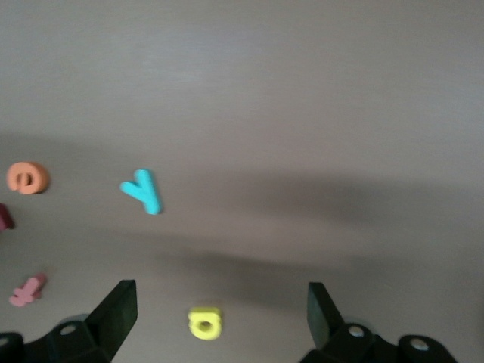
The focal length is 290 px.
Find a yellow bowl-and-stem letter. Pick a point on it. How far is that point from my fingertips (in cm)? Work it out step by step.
Where the fingertips would meet: pixel (224, 289), depth ~ 16.4 cm
Yellow bowl-and-stem letter: pixel (205, 323), depth ~ 24.4 cm
Ahead = object depth - fingertip depth = 24.4 - 16.4 = 8.0 cm
Right of the fingertips ~ -2.2 cm
Down from the fingertips ~ 5.8 cm
Distance = sqrt(ahead**2 + right**2 + down**2) = sqrt(8.0**2 + (-2.2)**2 + 5.8**2) = 10.1 cm
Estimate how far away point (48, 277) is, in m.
0.247
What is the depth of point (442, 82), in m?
0.200
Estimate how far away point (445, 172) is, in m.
0.211
